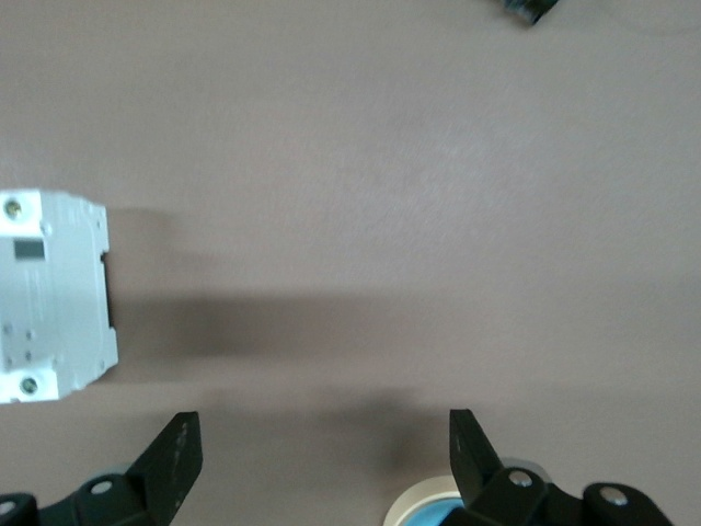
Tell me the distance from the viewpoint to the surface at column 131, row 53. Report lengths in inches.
Looks like 7.3 in.
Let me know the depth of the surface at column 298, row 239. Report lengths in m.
It's 0.192 m away.
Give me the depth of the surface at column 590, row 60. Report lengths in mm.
Estimated at 191 mm.
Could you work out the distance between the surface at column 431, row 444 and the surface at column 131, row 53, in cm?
Around 22.3 cm.
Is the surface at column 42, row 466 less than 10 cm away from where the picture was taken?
No
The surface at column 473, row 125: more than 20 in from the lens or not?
No
